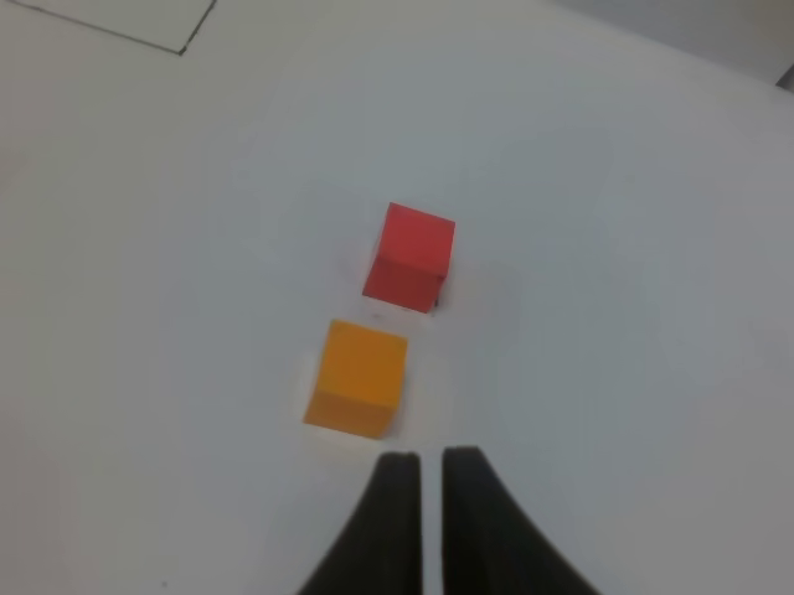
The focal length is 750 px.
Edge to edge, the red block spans 4.0 cm.
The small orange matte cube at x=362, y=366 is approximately 3.9 cm in width.
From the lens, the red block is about 40.5 cm away.
